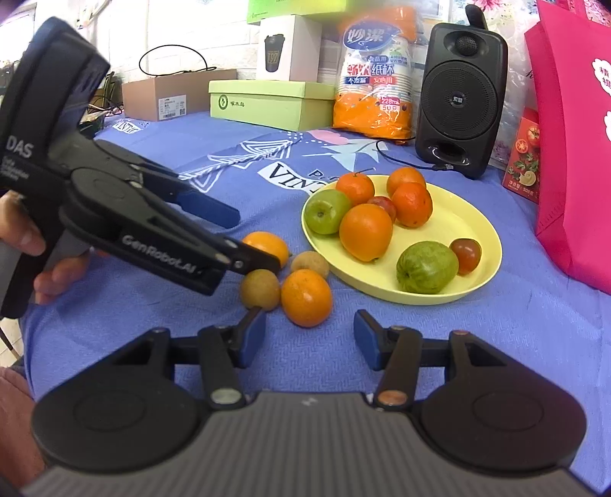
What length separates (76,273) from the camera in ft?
0.439

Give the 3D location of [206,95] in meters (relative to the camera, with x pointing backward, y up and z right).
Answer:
(-0.694, 0.430, -0.287)

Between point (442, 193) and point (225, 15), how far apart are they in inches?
34.01

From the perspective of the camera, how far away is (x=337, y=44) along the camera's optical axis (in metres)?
0.530

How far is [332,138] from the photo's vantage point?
1.566ft

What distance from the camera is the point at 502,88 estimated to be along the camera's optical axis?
294 mm

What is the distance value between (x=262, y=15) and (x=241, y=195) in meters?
0.523

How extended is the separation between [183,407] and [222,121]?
652 millimetres

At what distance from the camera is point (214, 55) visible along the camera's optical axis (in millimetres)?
762

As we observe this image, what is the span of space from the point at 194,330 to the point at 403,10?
0.621 m

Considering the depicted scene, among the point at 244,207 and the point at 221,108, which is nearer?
the point at 244,207

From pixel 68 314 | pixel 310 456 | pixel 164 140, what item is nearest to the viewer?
pixel 310 456

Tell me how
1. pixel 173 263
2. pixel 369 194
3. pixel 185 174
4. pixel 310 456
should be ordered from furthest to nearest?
1. pixel 185 174
2. pixel 369 194
3. pixel 173 263
4. pixel 310 456

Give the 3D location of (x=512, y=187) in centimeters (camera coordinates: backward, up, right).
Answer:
(-35.3, 9.2, 31.8)

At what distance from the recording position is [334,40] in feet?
1.731

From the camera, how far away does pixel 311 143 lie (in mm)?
447

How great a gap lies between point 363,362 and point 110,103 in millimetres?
1873

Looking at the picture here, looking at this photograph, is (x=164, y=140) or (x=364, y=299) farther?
(x=164, y=140)

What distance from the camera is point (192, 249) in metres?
0.127

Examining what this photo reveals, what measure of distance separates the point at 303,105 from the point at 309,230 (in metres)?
0.333

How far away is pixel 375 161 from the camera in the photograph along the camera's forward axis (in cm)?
40.3

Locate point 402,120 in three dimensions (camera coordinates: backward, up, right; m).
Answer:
(-0.462, 0.229, 0.171)

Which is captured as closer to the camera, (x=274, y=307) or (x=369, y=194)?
(x=274, y=307)
